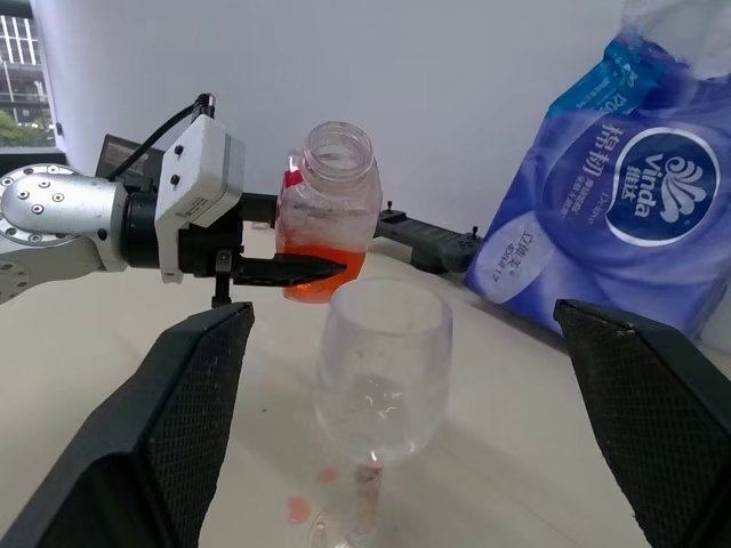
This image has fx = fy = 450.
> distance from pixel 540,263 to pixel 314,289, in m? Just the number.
0.318
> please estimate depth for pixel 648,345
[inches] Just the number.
2.9
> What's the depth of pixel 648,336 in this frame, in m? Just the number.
0.074
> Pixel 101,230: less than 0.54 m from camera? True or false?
true
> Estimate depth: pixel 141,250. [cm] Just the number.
27.2
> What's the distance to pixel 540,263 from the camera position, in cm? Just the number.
52.4
